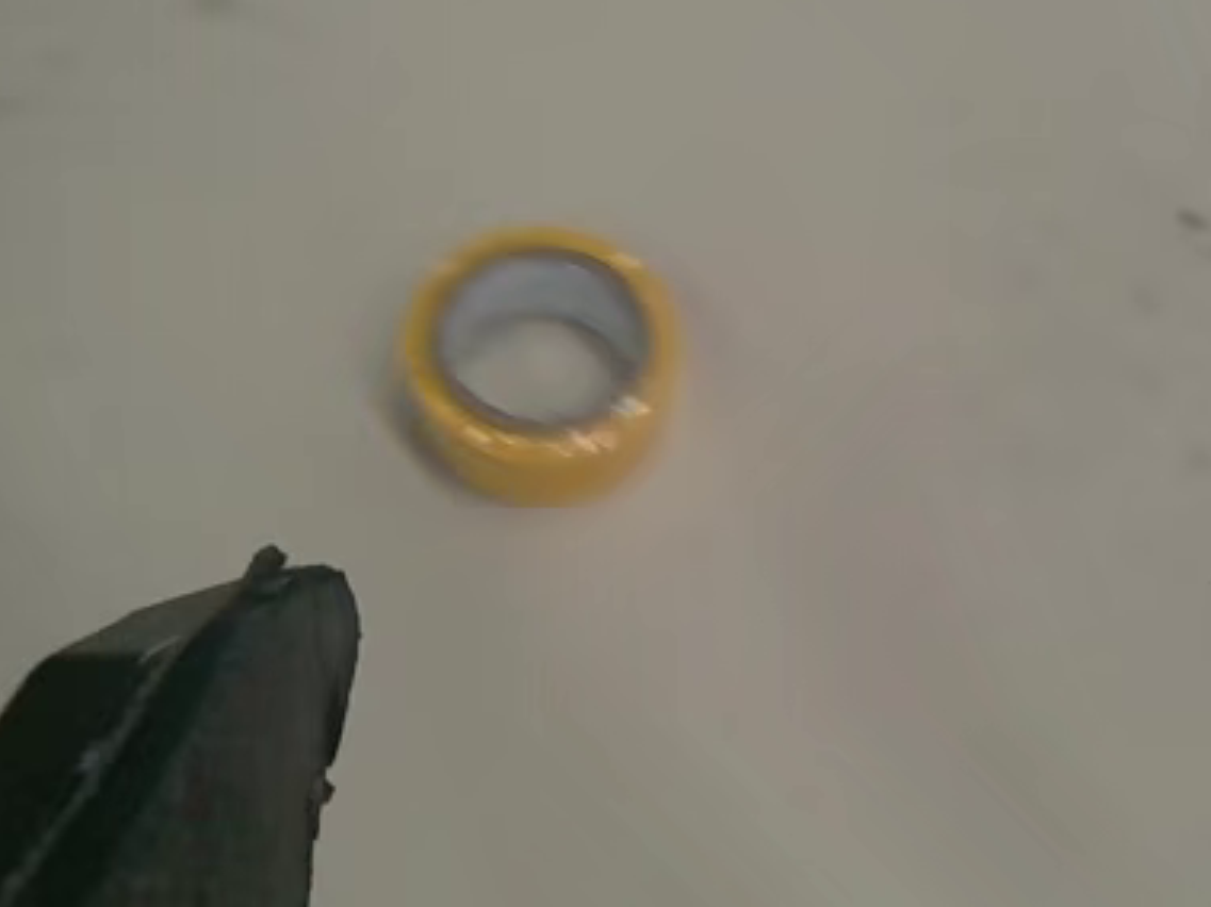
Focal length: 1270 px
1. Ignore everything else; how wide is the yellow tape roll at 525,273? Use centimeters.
4.5 centimeters
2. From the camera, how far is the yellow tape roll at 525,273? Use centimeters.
22.5 centimeters
